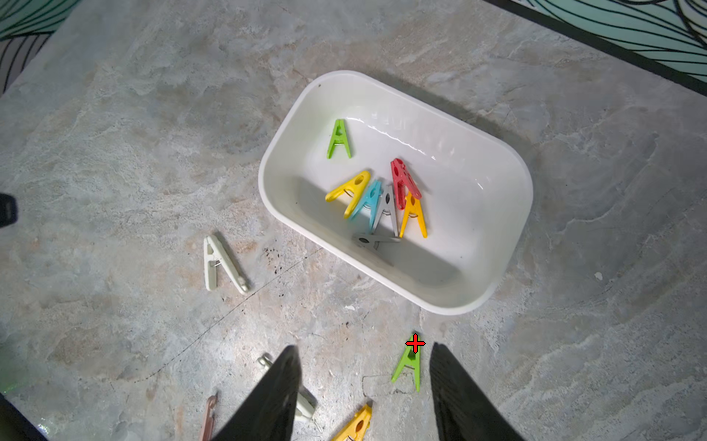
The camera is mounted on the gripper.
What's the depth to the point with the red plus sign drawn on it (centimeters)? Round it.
About 26 cm.
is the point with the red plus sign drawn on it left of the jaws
No.
